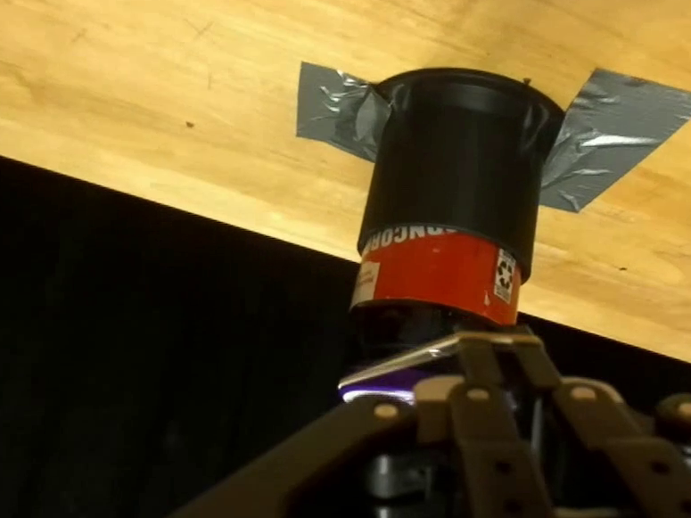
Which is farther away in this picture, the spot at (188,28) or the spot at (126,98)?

It would be the spot at (126,98).

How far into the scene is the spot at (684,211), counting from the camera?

35 centimetres, roughly.

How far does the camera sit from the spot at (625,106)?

Close to 27 centimetres.

